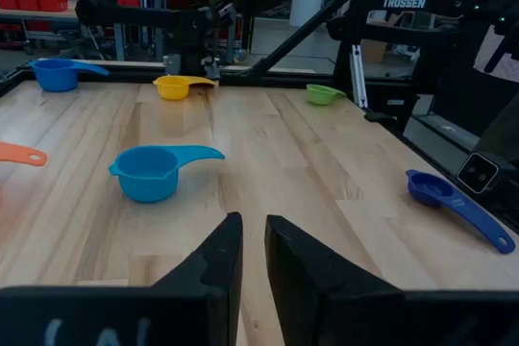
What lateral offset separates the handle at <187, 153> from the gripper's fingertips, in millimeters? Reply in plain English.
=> To be in line with the handle at <187, 153>, the fingertips should slide 62 mm to the left.
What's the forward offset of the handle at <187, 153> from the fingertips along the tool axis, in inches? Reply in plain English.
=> For the fingertips to be even with the handle at <187, 153>, the arm must advance 10.6 in.
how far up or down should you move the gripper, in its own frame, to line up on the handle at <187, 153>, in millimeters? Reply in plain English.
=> For the arm to point straight at the handle at <187, 153>, its up/down shift in the gripper's own frame is 48 mm down.
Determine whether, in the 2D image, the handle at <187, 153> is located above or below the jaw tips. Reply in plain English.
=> The handle at <187, 153> appears above the jaw tips in the 2D image.
